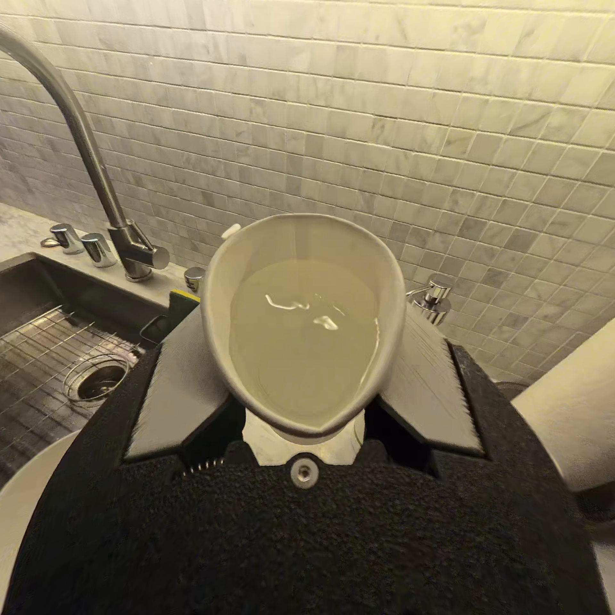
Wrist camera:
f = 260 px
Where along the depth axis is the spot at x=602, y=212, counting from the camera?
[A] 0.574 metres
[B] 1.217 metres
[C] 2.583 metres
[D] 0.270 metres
D
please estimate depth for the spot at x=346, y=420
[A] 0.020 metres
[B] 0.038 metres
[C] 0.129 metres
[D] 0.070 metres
D
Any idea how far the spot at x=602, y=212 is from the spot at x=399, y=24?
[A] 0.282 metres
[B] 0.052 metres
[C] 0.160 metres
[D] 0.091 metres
A
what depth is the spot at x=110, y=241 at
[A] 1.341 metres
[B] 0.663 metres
B
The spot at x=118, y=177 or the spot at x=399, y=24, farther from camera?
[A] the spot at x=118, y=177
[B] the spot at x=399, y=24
A
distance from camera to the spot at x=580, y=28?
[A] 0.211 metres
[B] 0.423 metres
A
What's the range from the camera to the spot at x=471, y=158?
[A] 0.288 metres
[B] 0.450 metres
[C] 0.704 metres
A
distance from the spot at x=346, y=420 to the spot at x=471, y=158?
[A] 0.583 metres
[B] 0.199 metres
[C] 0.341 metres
C
